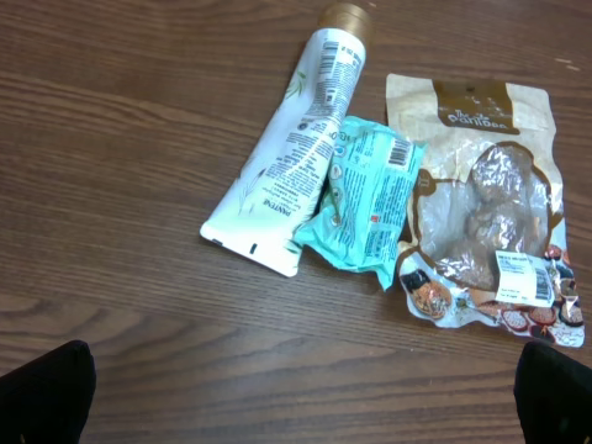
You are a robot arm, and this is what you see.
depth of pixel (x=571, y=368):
7.4 cm.
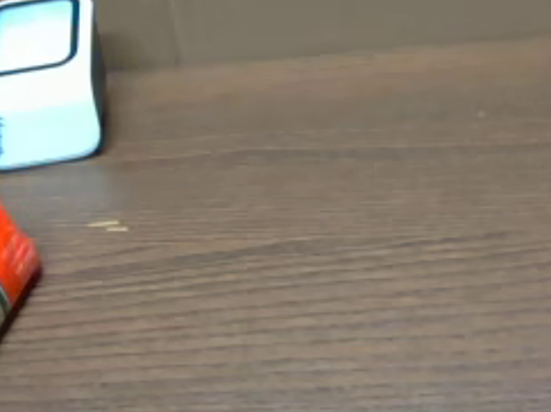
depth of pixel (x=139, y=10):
61.5 cm.
